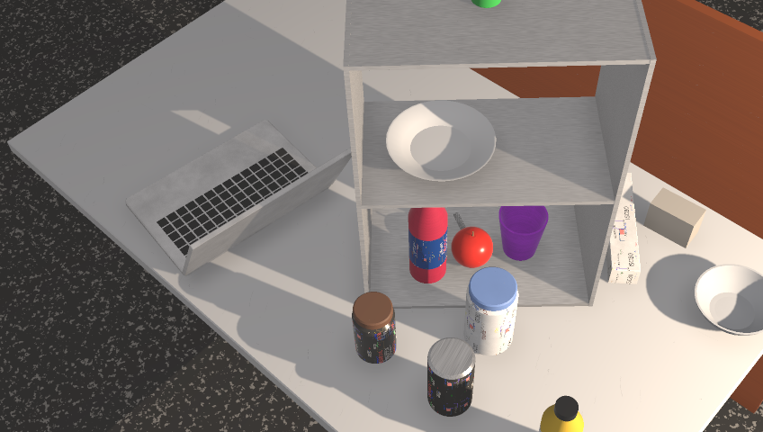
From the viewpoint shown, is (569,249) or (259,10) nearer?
(569,249)

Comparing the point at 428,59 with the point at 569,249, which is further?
the point at 569,249

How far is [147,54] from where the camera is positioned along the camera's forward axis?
1869 mm

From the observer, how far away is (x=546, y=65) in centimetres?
106.4

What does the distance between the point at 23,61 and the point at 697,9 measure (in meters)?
2.183

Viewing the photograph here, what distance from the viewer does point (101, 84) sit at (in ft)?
5.974

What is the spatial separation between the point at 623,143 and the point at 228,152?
0.761m

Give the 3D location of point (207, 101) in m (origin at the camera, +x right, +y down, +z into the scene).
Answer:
(-0.334, -0.220, 1.780)

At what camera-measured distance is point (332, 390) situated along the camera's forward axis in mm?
1390

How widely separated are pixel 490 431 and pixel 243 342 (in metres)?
0.404

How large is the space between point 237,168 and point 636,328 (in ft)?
2.410

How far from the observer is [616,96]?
4.050 feet

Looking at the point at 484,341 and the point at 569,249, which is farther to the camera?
the point at 569,249

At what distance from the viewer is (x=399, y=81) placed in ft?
5.884

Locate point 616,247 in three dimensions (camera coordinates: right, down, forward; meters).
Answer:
(0.376, 0.051, 1.485)

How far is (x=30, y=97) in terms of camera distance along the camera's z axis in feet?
9.340

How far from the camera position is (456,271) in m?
1.506
